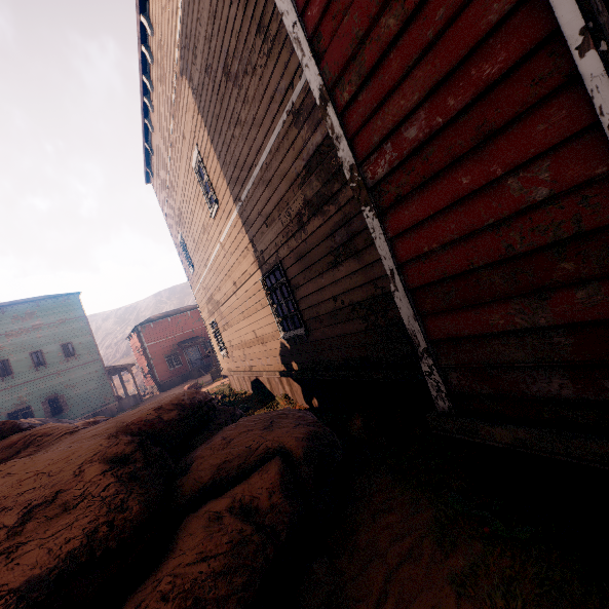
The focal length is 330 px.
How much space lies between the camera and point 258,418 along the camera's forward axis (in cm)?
511

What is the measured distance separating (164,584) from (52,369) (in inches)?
1232

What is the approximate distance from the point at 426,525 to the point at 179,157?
11.3 meters

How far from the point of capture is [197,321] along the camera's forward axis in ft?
120

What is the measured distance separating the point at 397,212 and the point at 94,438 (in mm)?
4786

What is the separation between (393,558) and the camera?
2.76m

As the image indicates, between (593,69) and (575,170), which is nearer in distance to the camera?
(593,69)

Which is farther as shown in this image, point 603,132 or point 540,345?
point 540,345

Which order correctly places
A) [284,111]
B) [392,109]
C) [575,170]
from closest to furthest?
[575,170]
[392,109]
[284,111]

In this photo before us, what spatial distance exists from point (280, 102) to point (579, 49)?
4277 millimetres

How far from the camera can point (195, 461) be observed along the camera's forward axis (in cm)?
386

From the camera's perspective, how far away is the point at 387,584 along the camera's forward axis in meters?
2.57

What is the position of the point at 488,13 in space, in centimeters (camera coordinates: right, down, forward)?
(88, -139, 153)

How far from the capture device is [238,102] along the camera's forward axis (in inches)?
234

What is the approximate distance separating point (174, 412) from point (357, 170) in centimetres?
425

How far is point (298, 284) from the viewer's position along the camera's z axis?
621cm

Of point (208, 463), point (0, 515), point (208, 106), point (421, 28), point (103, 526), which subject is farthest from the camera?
point (208, 106)

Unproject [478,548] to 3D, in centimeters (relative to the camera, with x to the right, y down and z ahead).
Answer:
(134, 189, 253)

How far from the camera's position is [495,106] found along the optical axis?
5.36 ft

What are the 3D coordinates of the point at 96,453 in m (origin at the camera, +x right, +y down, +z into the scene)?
(-2.17, 1.55, 3.52)

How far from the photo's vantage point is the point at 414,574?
256 centimetres

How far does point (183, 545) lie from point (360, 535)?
1639 millimetres

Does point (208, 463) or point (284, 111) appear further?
point (284, 111)
